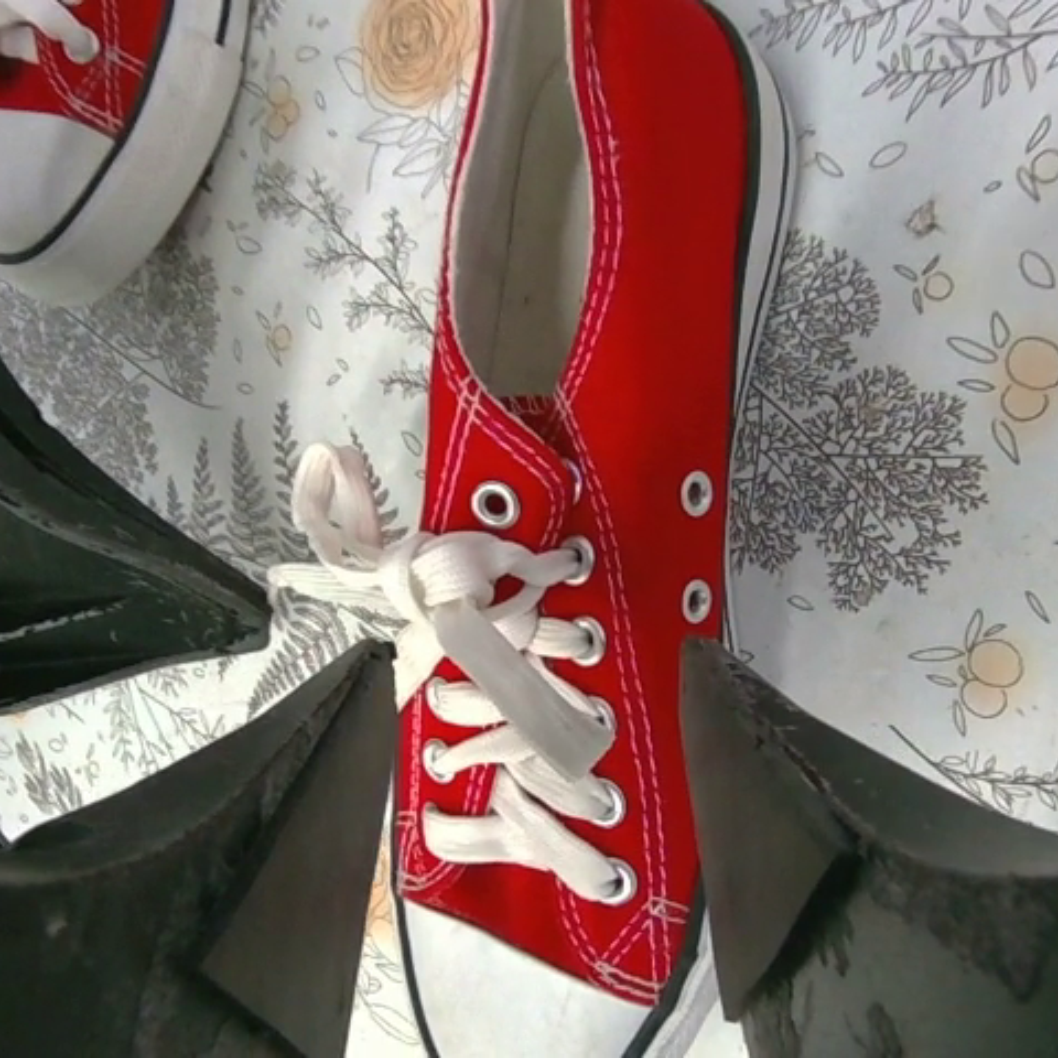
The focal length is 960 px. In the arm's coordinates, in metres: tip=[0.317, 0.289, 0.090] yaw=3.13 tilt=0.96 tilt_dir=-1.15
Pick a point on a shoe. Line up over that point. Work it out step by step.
Shoe: at (100, 78)
Going straight down, the gripper lands at: (632, 631)
Error right in the image ≈ -0.169 m
Error up in the image ≈ 0.144 m
Image right, in the arm's axes = (cos(yaw), sin(yaw)) = (cos(3.13), sin(3.13)) = (-1.000, 0.012)
Image up, in the arm's axes = (-sin(yaw), cos(yaw)) = (-0.012, -1.000)
Move = error right × image right + error up × image up = -0.169 × (-1.000, 0.012) + 0.144 × (-0.012, -1.000) = (0.167, -0.146) m
Goal = tip + move = (0.317, 0.289) + (0.167, -0.146) = (0.484, 0.143) m
Distance to move = √(0.167² + (-0.146)²) = 0.222 m
Already lined up (within 0.02 m)? 0.222 ≥ 0.02, so no
